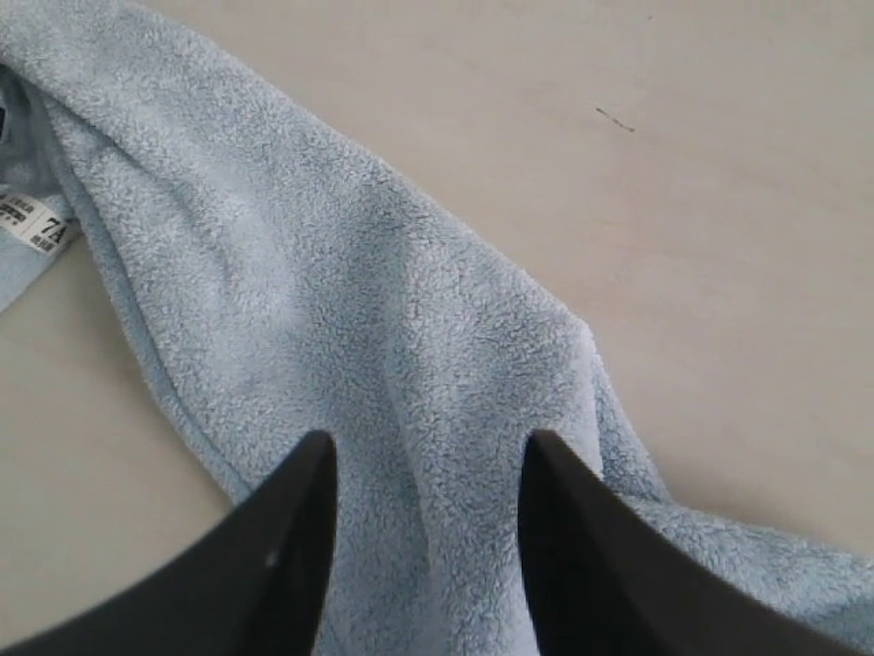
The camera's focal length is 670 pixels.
(1) Is it a move to the right to line the TCP up with the towel at pixel column 342, row 328?
Solution: No.
(2) if the hand moves 8 cm straight ahead, does it still fall short of the towel at pixel column 342, row 328
Solution: Yes.
